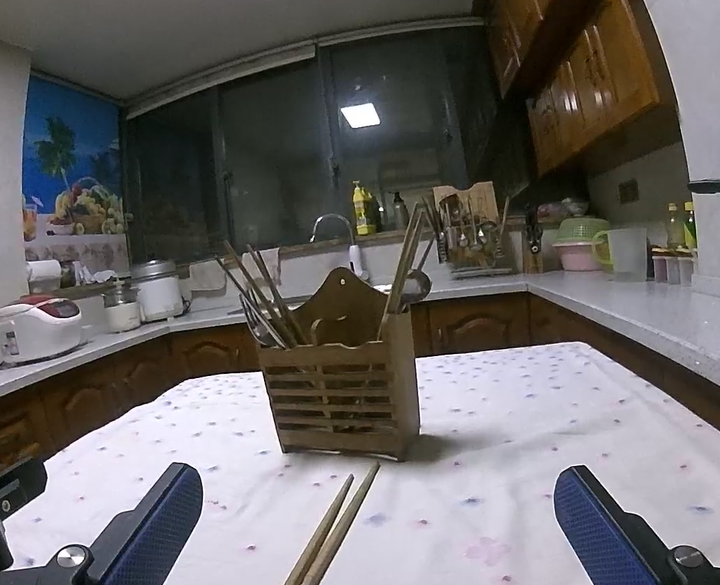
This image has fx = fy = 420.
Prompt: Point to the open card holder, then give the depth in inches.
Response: not visible

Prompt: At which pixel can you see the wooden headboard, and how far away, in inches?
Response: wooden headboard not visible

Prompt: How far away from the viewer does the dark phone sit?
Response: not found

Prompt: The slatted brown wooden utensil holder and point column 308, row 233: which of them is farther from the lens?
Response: point column 308, row 233

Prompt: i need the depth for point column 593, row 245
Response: 60.7in

